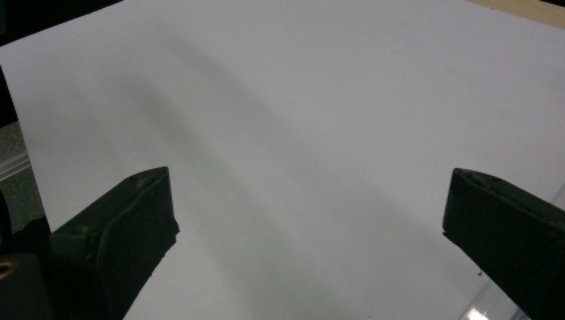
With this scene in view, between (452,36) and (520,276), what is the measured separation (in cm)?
32.3

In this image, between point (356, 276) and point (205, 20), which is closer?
point (356, 276)

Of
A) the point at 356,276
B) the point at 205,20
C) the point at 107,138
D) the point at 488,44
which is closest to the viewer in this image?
the point at 356,276

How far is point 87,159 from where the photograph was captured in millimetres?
259

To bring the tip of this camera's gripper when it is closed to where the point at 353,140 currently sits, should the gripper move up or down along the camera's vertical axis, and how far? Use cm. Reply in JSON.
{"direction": "up", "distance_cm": 2.2}

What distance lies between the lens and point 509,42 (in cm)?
30.0

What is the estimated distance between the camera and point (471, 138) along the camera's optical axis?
0.232 metres

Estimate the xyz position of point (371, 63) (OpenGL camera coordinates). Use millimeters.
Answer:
(93, 100, -302)

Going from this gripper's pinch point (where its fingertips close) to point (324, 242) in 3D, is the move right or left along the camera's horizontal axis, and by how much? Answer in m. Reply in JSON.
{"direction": "right", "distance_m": 0.020}

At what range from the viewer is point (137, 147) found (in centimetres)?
26.1

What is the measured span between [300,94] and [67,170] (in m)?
0.222

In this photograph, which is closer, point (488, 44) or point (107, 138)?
point (107, 138)

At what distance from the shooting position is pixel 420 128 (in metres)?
0.243

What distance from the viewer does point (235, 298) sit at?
178 mm

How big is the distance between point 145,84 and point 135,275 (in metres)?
0.298

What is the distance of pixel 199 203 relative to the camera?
221mm

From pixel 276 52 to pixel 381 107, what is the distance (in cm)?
13.9

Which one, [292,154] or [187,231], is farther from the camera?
[292,154]

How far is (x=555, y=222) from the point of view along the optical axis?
0.062m

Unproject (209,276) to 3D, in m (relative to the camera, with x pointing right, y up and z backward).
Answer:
(-0.047, -0.076, -0.187)

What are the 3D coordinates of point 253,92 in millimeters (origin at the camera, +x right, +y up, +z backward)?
(-28, 67, -291)

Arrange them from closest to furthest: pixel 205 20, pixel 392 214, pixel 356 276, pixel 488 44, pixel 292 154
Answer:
pixel 356 276 < pixel 392 214 < pixel 292 154 < pixel 488 44 < pixel 205 20

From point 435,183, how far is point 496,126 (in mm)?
83

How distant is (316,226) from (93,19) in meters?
0.448

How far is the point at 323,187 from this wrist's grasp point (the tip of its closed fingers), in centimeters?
11.0

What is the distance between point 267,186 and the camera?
22.4 centimetres

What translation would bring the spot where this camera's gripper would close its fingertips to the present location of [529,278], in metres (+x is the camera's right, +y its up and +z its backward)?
(0.049, -0.021, 0.045)
